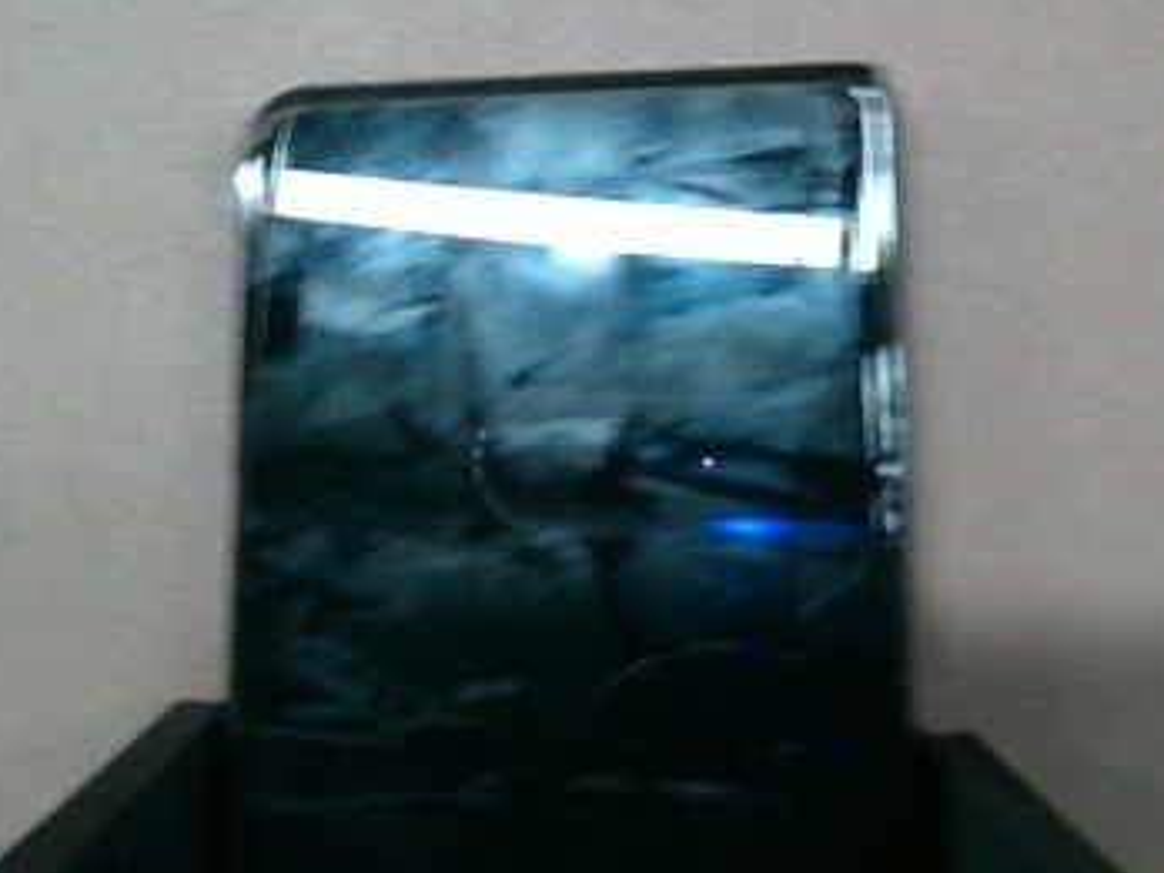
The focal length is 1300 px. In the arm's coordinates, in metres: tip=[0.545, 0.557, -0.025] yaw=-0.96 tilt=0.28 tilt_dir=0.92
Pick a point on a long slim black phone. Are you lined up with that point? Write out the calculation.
Long slim black phone: at (570, 429)
Going straight down, the gripper lands at: (595, 734)
Error right in the picture: about 0.003 m
Error up in the picture: about 0.037 m
Picture right, in the arm's axes = (cos(yaw), sin(yaw)) = (cos(-0.96), sin(-0.96)) = (0.574, -0.819)
Picture up, in the arm's axes = (-sin(yaw), cos(yaw)) = (0.819, 0.574)
Move = error right * picture right + error up * picture up = 0.003 * (0.574, -0.819) + 0.037 * (0.819, 0.574) = (0.032, 0.019) m
Goal = tip + move = (0.545, 0.557) + (0.032, 0.019) = (0.577, 0.576) m
Distance to move = sqrt(0.032^2 + 0.019^2) = 0.037 m
Lined up (within 0.02 m)? 0.037 >= 0.02, so no
